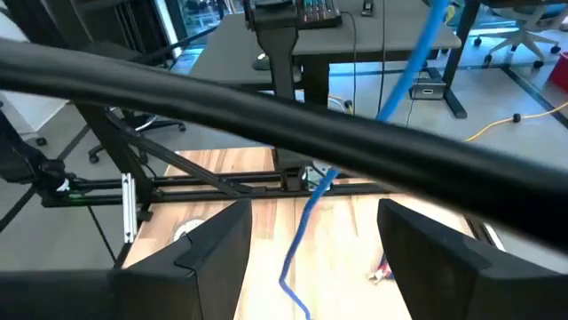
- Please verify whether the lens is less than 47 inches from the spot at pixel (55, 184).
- yes
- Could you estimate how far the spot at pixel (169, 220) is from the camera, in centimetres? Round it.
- about 67 centimetres
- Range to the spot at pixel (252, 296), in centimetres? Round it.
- about 53 centimetres
